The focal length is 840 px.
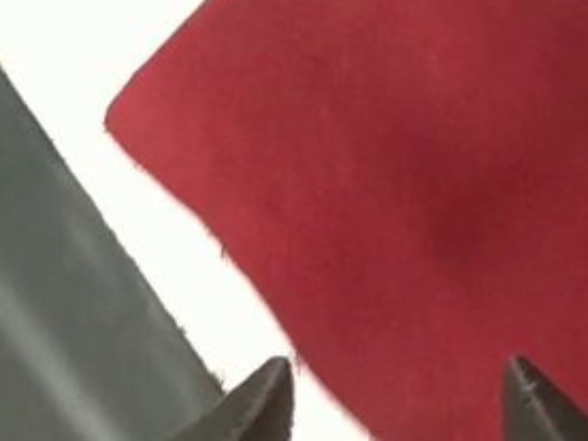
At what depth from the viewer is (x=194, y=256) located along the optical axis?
234 mm

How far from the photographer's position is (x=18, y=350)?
0.919ft

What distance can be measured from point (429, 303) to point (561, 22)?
0.235 feet

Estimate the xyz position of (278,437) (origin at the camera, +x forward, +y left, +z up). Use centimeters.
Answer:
(13.6, 0.2, -3.5)

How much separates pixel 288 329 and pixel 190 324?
38mm

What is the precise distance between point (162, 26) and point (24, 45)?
1.80 inches

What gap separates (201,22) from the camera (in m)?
0.20

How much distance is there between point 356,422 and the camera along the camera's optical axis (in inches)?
8.56

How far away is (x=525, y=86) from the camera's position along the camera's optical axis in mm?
175

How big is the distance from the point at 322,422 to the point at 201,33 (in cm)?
10.8

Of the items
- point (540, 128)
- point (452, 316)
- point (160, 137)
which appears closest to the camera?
point (540, 128)

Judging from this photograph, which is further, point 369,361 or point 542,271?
point 369,361

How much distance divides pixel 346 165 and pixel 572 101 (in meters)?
0.05

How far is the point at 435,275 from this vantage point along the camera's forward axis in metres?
0.20

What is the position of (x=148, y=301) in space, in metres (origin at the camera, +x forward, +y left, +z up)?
(0.247, 0.041, -0.024)

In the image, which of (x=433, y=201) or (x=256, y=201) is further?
(x=256, y=201)

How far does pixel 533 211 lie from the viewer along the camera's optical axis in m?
0.18

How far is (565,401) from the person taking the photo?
0.376 ft

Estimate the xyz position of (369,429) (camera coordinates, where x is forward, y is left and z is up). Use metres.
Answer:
(0.217, -0.020, -0.055)

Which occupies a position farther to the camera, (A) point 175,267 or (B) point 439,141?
(A) point 175,267

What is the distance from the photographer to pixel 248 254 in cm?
21.6

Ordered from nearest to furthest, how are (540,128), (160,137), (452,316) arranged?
(540,128) < (452,316) < (160,137)
